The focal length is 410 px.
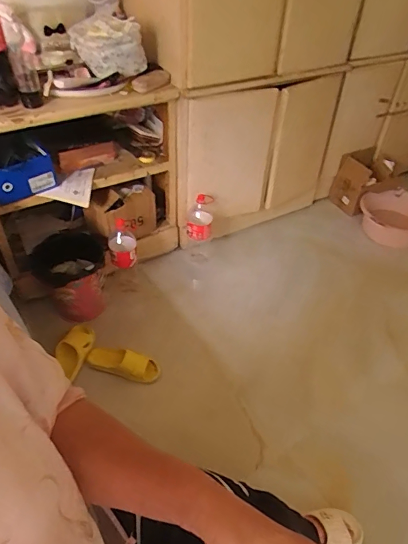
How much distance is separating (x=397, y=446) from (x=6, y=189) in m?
1.50

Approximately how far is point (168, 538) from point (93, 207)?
3.955 ft

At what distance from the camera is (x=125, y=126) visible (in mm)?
1595

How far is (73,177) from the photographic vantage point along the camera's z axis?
1.46 meters

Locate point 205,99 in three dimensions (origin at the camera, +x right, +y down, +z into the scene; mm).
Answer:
(6, -590, 1470)

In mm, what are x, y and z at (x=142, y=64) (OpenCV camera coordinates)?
(-196, -658, 1373)

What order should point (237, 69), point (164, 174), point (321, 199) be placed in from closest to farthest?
point (237, 69) → point (164, 174) → point (321, 199)

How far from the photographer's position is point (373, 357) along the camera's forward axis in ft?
5.45

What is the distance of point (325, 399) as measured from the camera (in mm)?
1468

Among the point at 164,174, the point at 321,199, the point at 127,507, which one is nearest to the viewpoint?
the point at 127,507

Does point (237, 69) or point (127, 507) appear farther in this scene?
point (237, 69)

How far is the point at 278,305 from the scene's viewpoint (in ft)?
5.97

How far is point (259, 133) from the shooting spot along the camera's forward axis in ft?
5.32

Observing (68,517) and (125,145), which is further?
(125,145)

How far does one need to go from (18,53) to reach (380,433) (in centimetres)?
165.6

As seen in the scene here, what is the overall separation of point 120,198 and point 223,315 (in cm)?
62.5

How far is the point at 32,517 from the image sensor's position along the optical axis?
26.4cm

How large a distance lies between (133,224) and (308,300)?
2.744ft

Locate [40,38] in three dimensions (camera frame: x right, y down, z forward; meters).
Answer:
(-0.540, -0.768, 1.437)

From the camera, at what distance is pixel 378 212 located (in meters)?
2.01

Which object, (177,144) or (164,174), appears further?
(164,174)

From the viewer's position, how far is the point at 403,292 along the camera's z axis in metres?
1.81

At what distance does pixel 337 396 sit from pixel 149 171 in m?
1.09
